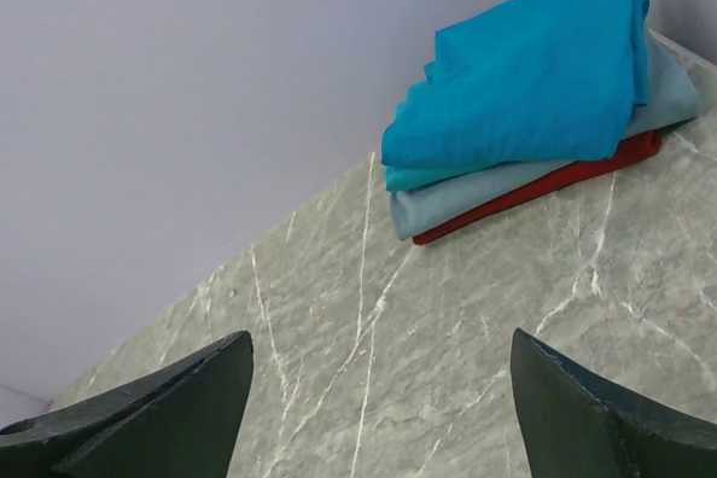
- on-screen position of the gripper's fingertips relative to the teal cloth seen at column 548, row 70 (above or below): below
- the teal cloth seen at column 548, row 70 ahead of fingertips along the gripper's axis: 11.7 inches
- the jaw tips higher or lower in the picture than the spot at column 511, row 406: higher
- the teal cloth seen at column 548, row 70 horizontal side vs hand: right
